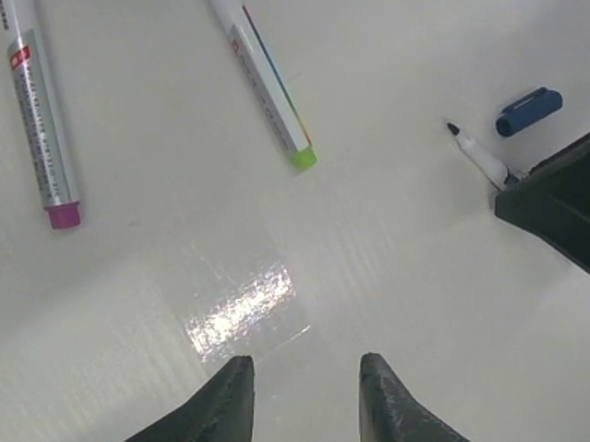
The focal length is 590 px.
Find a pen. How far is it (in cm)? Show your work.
Location: (20, 30)
Endpoints: (10, 68), (47, 60)
Apparent size = √((47 − 10)² + (68 − 60)²) = 38 px
Real size ≈ 1.0 cm
Distance = focal length × real size ÷ apparent size = 590 × 1.0 ÷ 38 = 15.5 cm
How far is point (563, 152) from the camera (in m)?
0.278
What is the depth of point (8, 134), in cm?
17.5
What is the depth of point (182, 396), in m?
0.218
